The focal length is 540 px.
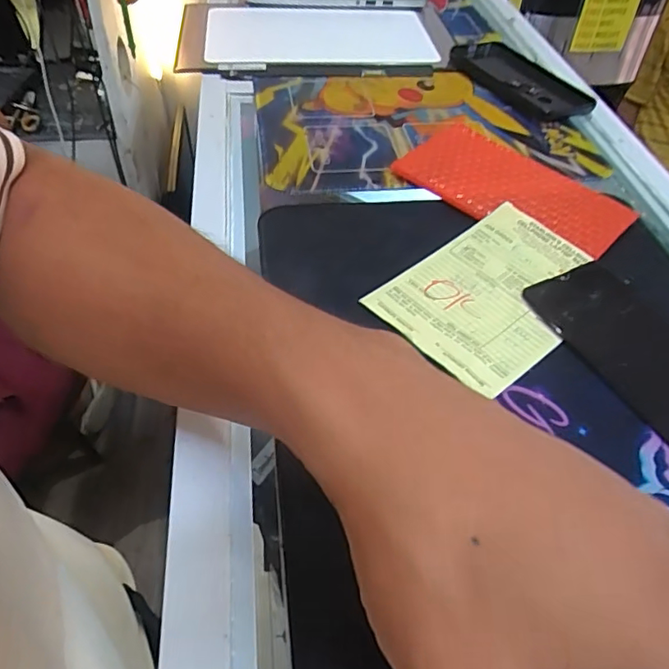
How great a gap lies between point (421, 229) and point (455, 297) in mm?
79

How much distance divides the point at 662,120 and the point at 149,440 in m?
1.586

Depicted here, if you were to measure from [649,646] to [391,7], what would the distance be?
75.3cm

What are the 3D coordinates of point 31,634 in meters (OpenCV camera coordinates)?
(-0.117, 0.116, 0.210)

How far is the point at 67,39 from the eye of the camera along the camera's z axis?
1.261 meters

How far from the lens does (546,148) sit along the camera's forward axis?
49.9 centimetres

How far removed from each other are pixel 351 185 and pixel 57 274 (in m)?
0.271

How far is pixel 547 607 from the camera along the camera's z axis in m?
0.121

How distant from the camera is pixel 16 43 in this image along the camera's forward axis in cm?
108.4

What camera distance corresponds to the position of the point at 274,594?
0.929m

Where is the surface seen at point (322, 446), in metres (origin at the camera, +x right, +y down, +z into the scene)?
(-0.003, 0.031, 0.151)

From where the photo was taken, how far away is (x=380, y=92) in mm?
551

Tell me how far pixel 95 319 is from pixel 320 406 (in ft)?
0.410

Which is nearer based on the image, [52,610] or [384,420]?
[384,420]

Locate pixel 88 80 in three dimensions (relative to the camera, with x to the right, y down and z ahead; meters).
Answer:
(-0.515, -0.530, 1.136)

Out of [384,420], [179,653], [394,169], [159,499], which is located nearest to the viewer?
[384,420]

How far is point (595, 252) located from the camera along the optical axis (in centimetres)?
38.8

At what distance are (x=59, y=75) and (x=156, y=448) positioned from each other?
880 mm

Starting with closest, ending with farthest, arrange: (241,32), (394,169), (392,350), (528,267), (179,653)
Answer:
(392,350) < (179,653) < (528,267) < (394,169) < (241,32)

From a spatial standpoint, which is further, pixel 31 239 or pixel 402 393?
pixel 31 239

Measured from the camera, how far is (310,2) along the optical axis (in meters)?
0.674

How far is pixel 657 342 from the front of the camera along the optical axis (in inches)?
14.31
